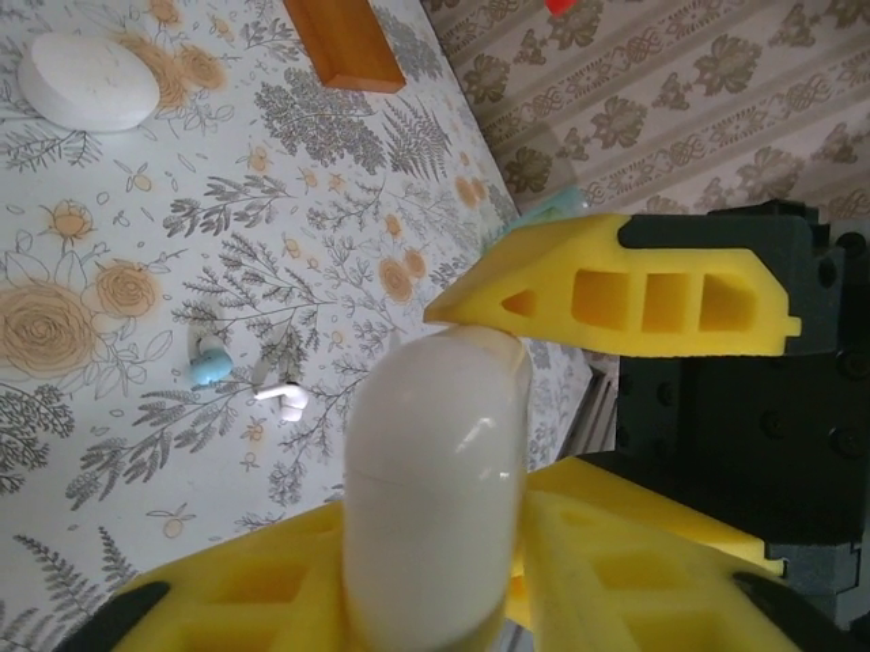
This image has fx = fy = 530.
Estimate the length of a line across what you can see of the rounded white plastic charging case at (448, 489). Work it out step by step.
Actual size ≈ 2.2 cm
Edge pixels: (345, 485), (520, 493)
Size in pixels = √((520 - 345)² + (493 - 485)²) = 175 px
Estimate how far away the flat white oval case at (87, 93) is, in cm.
25.7
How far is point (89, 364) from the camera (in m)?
0.23
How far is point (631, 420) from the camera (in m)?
0.16
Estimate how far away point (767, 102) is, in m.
0.62
